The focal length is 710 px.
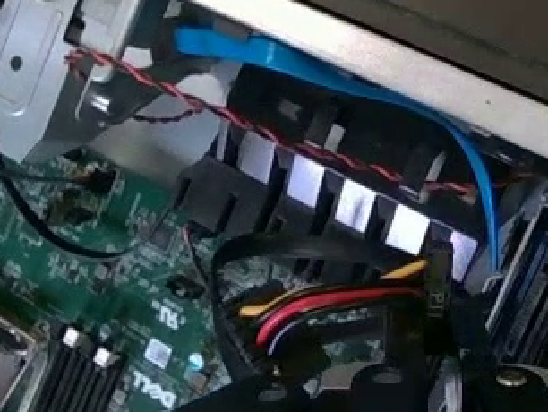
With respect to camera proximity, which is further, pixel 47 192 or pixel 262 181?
pixel 47 192

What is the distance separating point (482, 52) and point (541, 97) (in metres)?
0.017

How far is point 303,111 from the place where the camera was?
24.9cm

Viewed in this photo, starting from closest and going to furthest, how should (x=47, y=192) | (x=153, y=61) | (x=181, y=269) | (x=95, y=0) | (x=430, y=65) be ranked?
(x=430, y=65) < (x=153, y=61) < (x=95, y=0) < (x=181, y=269) < (x=47, y=192)

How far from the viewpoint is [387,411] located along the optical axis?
0.316 ft

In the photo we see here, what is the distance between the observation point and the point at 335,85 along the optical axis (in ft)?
0.608

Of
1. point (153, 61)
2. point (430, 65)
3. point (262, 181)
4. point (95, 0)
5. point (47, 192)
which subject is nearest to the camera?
point (430, 65)

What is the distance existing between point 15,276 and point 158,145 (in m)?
0.111

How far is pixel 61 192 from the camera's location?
388mm

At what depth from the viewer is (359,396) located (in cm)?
10.1

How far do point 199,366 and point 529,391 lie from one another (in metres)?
0.275

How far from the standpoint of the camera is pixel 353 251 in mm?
245

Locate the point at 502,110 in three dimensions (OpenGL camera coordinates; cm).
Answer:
(5.2, 2.2, -15.4)

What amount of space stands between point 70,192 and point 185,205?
0.431ft

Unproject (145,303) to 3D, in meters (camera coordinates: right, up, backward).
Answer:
(-0.064, -0.049, -0.382)

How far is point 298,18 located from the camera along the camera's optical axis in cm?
17.4

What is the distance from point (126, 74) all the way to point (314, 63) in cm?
6.3

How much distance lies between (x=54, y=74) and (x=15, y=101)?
0.021 metres

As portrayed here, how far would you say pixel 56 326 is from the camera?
405 millimetres

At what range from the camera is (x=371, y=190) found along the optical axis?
0.239 metres

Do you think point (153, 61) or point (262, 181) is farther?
point (262, 181)

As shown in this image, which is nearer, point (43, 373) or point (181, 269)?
point (181, 269)

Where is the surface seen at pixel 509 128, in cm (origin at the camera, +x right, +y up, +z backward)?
(5.3, 1.7, -15.4)
